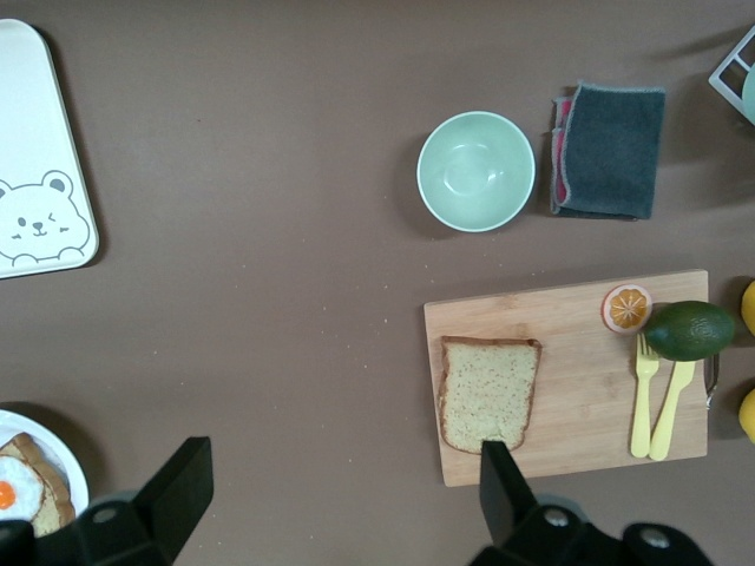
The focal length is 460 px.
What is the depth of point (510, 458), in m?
0.131
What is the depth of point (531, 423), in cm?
56.1
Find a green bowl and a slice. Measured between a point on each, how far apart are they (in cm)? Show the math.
Green bowl: pixel (476, 168), depth ≈ 50.0 cm
Slice: pixel (486, 394), depth ≈ 53.4 cm
Difference in the image plane ≈ 25.7 cm
Depth difference = 53.4 − 50.0 = 3.4 cm
Straight-line distance = √(difference in the image plane² + depth difference²) = √(25.7² + 3.4²) = 25.9 cm
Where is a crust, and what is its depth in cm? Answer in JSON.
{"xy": [446, 341], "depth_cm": 52.5}
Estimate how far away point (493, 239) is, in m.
0.531
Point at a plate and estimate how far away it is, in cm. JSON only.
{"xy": [61, 459], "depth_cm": 55.5}
